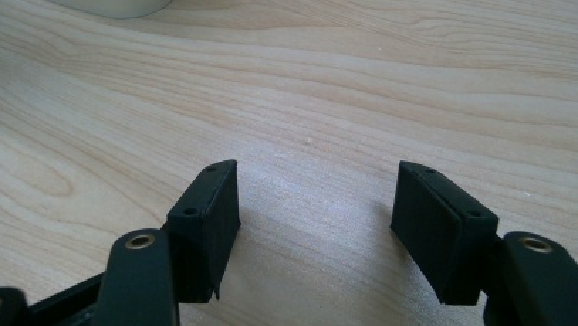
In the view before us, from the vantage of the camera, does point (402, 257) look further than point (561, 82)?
No

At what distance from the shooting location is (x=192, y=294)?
2.77 inches

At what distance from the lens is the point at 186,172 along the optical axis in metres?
0.119

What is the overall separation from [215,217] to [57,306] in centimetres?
3.3

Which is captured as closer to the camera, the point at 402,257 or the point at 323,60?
the point at 402,257

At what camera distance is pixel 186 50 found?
0.155 m

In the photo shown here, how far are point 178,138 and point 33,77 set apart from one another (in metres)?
0.083

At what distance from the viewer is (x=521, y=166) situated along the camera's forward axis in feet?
0.398

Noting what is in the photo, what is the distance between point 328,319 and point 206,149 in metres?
0.076

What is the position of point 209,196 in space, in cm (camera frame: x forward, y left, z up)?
(7.2, 1.9, -0.8)

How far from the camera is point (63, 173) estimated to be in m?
0.118

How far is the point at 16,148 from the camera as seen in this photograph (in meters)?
0.124

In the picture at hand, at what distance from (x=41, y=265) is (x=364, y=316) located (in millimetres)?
105

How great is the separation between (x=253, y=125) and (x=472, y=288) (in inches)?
3.73

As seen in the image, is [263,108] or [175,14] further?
[175,14]

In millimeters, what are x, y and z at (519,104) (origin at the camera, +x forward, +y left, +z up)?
(138, -104, 27)

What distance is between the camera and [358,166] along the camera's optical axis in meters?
0.121

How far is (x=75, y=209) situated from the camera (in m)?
0.111

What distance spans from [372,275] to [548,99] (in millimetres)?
120

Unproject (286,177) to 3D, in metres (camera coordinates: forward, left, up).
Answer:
(0.118, 0.001, -0.006)

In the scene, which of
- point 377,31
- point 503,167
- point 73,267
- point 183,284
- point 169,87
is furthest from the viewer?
point 377,31

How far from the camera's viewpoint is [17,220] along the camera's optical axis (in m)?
0.109

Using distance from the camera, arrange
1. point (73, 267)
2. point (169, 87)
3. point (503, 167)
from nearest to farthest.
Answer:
point (73, 267) < point (503, 167) < point (169, 87)
